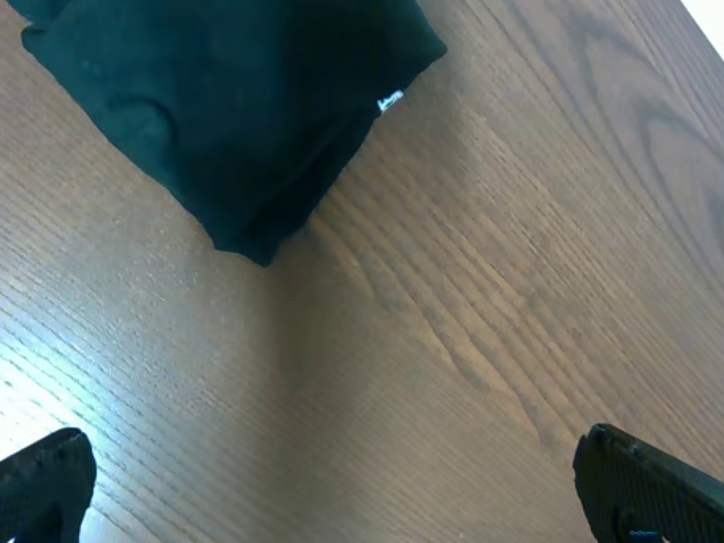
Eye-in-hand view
Is point <32, 368> nearer the camera than point <647, 399>, or is it the reverse? Reply in plain English.
Answer: It looks like point <32, 368> is nearer.
How far is point <160, 102> away from point <187, 146>? Reply in plain English.
Answer: Best guess: 0.9 inches.
Distance of point <187, 146> from camera < 7 inches?
Answer: No.
